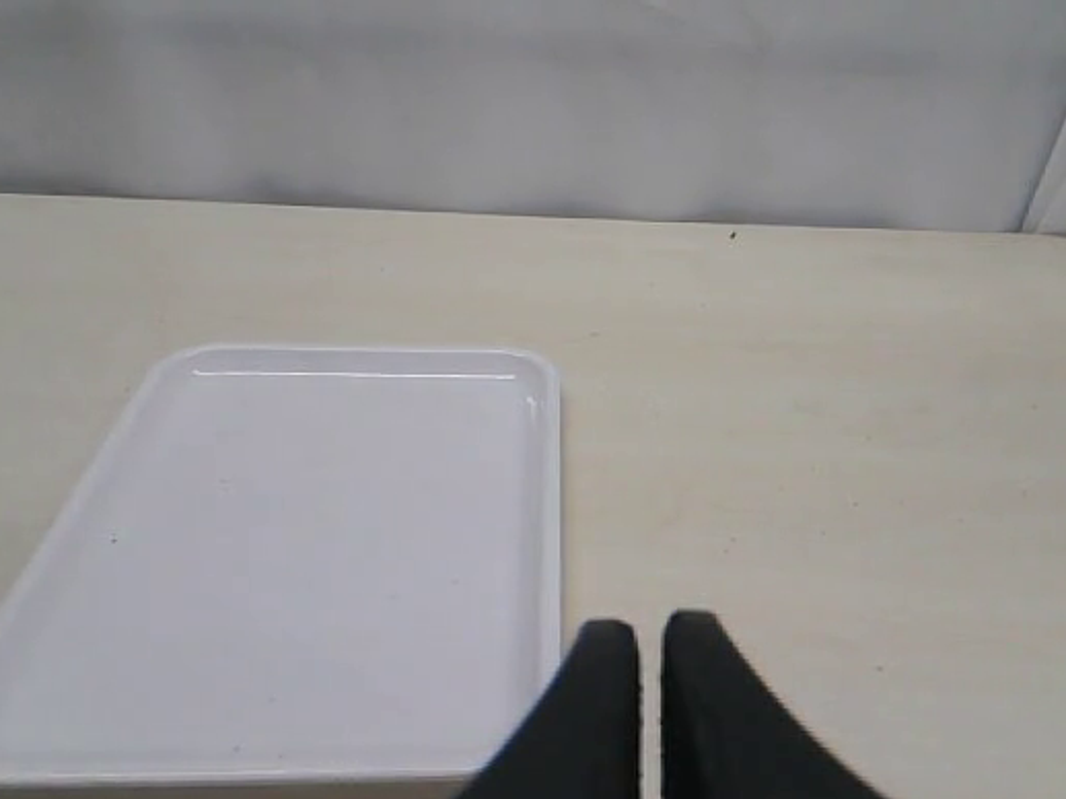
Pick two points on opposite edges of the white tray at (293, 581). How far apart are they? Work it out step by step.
True size ~ 19.4 cm
Edge pixels: (27, 567), (558, 567)
Size in pixels = 558 - 27 = 531 px
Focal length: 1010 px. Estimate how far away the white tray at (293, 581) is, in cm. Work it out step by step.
Depth = focal length * true size / size in pixels = 1010 * 19.4 / 531 = 36.9 cm
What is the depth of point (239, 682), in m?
0.34
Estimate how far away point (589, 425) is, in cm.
48.1
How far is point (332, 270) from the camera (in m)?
0.61
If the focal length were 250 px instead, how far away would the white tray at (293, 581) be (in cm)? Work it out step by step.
Depth = focal length * true size / size in pixels = 250 * 19.4 / 531 = 9.1 cm
